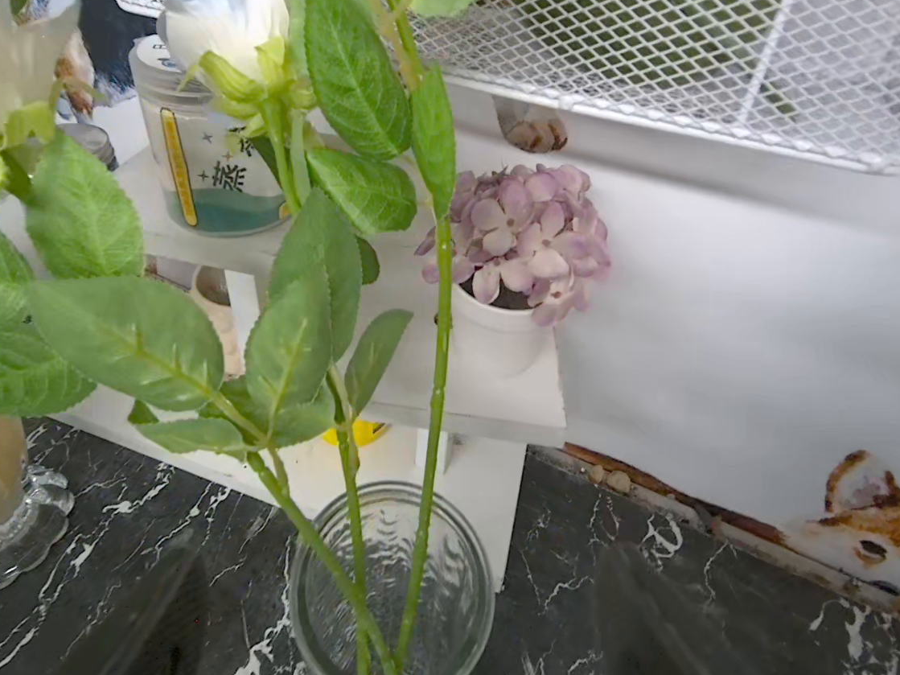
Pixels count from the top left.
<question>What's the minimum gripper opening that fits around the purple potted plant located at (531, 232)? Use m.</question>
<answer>approximately 0.081 meters</answer>
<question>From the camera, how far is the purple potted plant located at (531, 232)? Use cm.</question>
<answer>approximately 26.7 centimeters</answer>
